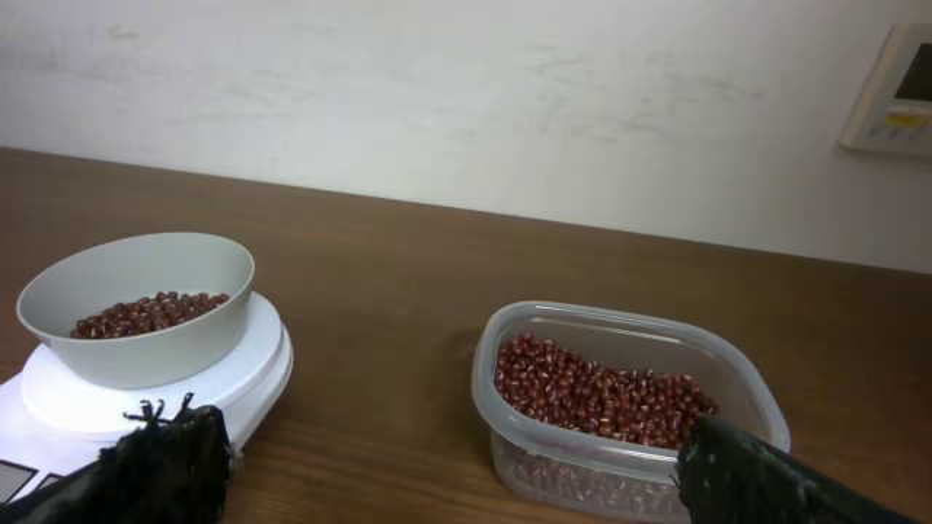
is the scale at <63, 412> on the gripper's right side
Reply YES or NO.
NO
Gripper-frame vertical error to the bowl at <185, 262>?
3 in down
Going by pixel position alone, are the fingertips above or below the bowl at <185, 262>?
Below
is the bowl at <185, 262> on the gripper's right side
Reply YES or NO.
NO
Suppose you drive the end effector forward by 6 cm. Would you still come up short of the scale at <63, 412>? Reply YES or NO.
YES
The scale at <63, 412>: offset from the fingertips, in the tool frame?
9 in left, 4 in down and 5 in forward
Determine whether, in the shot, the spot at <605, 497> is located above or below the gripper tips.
Below
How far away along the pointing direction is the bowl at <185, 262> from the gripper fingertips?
Approx. 9 in
